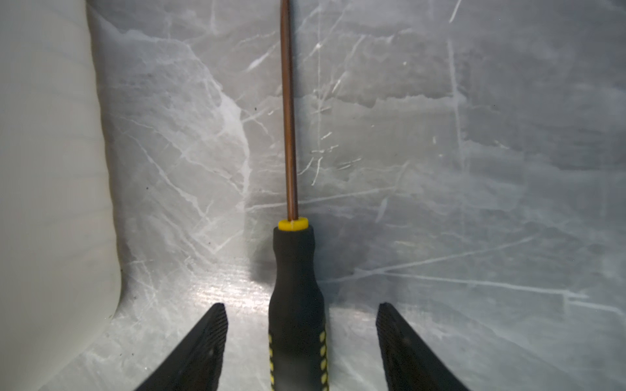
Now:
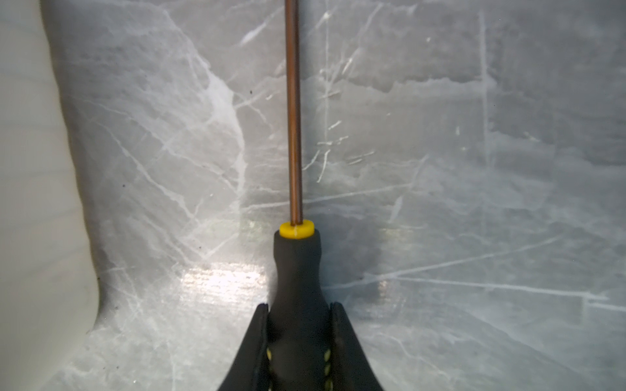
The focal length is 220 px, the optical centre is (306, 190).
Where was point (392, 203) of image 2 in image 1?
[378, 204]
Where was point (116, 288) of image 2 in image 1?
[136, 279]
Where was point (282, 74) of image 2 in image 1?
[281, 94]
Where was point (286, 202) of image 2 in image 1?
[284, 203]
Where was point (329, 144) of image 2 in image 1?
[321, 152]
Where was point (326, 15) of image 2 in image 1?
[318, 45]
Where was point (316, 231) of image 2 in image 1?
[310, 226]
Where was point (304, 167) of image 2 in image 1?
[300, 172]
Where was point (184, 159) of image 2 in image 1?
[198, 165]
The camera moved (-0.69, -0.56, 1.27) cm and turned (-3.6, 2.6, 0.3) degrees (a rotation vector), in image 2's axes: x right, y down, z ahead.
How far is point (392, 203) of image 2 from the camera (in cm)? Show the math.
In image 1: (378, 204)
Lens distortion: small
With the camera's turn undone = (378, 204) rotated by (3.6, -2.6, -0.3) degrees = (367, 190)
Parallax in x = 367 - 392 = -25 px
Pixels from centre = 367 - 306 = 61 px
Depth = (focal length * move right - pixels from centre * move ahead) / parallax = (220 * (-0.69) - 61 * 1.27) / (-25) = (-151.8 - 77.47) / (-25) = -229.27 / (-25) = 9.2 cm
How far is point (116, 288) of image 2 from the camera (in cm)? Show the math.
In image 1: (136, 279)
Lens distortion: small
With the camera's turn undone = (136, 279) rotated by (3.6, -2.6, -0.3) degrees = (124, 267)
Parallax in y = 267 - 288 = -21 px
Pixels from centre = 267 - 190 = 77 px
Depth = (focal length * move down - pixels from centre * move ahead) / parallax = (220 * (-0.56) - 77 * 1.27) / (-21) = (-123.2 - 97.79) / (-21) = -220.99 / (-21) = 10.5 cm
